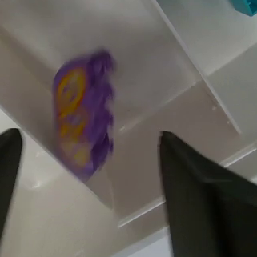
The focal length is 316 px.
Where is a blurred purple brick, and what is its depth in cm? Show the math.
Pixel: (81, 111)
Edges: (83, 56), (83, 179)
Size in the image = 179 - 56 = 123 px
Physical size ≈ 7.0 cm
Distance = focal length * physical size / size in the image = 316 * 7.0 / 123 = 18.0 cm
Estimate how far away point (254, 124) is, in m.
0.169
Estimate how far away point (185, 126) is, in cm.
20.4
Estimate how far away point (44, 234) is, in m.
0.218
